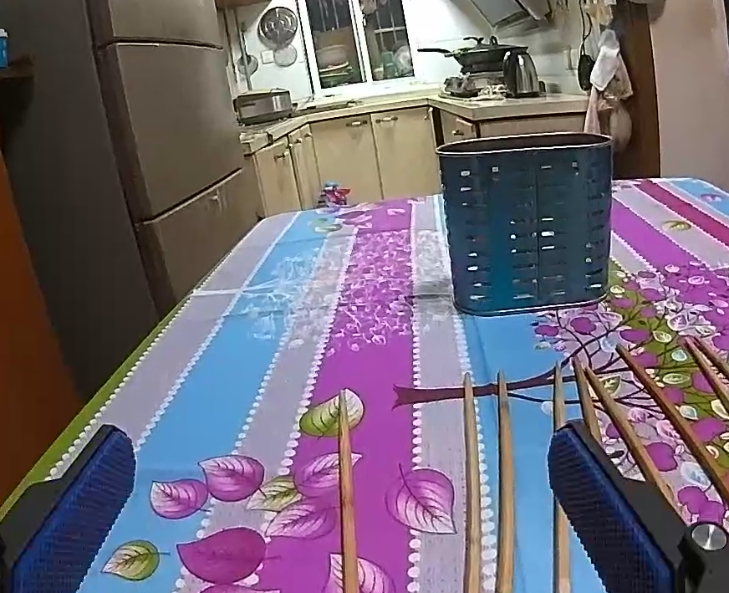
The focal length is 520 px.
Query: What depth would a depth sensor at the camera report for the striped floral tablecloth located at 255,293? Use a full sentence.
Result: As far as I can tell, the striped floral tablecloth located at 255,293 is 565 millimeters from the camera.
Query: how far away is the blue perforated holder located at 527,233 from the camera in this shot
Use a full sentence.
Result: Looking through the camera, the blue perforated holder located at 527,233 is about 410 millimeters away.
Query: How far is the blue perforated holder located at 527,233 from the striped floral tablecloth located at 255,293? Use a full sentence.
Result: Measured in 3D, the distance from the blue perforated holder located at 527,233 to the striped floral tablecloth located at 255,293 is 303 millimeters.
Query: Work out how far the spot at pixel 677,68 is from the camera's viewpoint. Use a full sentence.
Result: From where the picture was taken, the spot at pixel 677,68 is about 1337 millimeters away.
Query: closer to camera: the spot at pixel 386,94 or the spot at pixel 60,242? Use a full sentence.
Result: Comparing the spot at pixel 386,94 with the spot at pixel 60,242, the nearer to the camera is the spot at pixel 60,242.
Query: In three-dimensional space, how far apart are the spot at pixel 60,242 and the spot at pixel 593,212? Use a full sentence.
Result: Taking depth into account, the spot at pixel 60,242 and the spot at pixel 593,212 are 986 millimeters apart.
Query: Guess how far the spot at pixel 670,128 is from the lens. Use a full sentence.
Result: In camera coordinates, the spot at pixel 670,128 has a depth of 1414 millimeters.
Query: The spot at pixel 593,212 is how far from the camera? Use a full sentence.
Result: The depth of the spot at pixel 593,212 is 396 millimeters.
